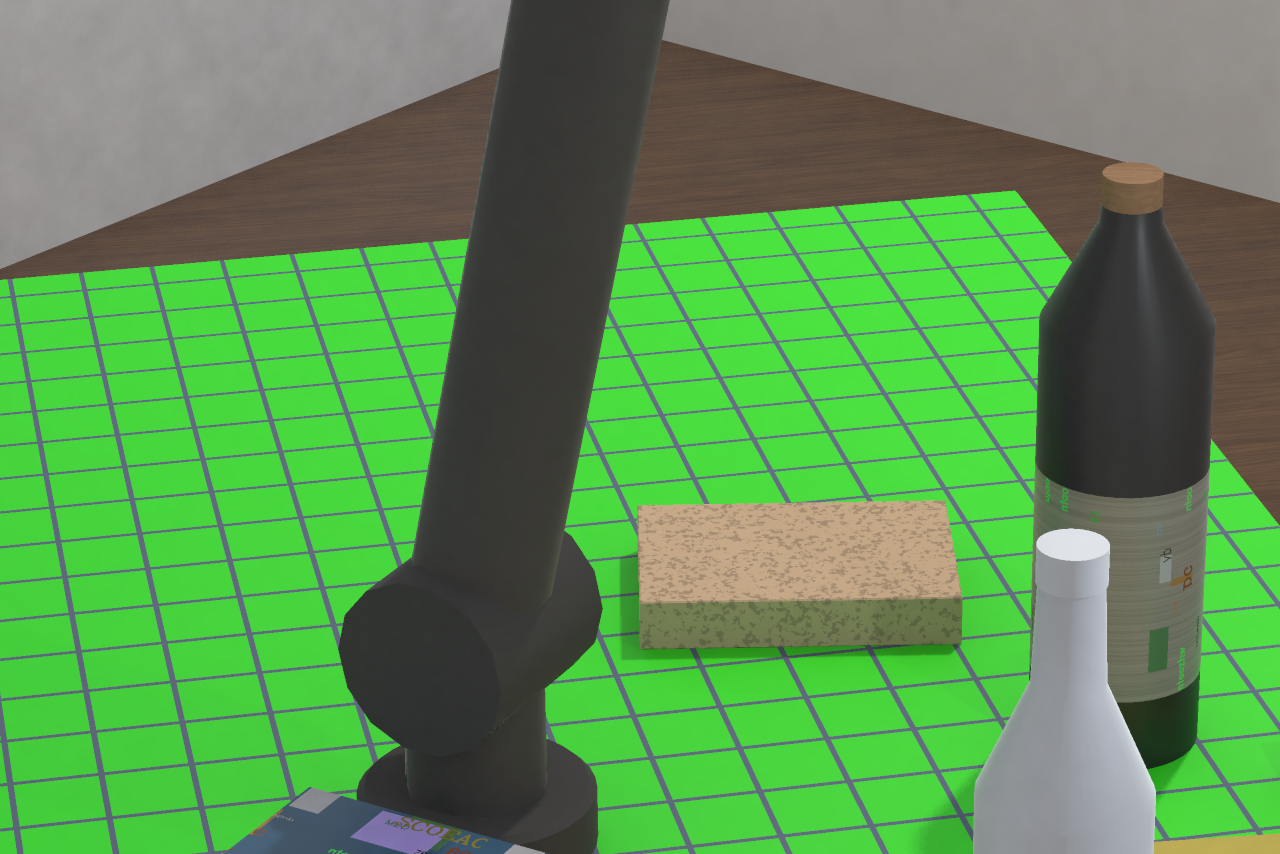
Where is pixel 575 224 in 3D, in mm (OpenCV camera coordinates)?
(-29, -91, 1927)

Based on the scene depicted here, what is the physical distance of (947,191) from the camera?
514.2cm

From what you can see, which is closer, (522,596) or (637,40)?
(637,40)

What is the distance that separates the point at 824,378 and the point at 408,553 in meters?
0.343

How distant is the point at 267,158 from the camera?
5263 mm

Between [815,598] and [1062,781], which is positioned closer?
[1062,781]

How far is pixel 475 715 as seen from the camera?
2.031 m

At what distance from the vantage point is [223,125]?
204.19 inches

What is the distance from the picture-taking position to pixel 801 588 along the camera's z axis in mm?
2316

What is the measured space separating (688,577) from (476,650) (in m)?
0.332

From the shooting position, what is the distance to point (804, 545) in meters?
2.364

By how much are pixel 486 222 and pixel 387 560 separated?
0.511m

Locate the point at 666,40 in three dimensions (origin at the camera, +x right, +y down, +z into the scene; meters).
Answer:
(0.035, -0.512, 5.651)

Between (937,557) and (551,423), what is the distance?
16.76 inches

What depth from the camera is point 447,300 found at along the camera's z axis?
2.765 m

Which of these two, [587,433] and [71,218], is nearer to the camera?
[587,433]

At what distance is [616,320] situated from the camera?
2731mm
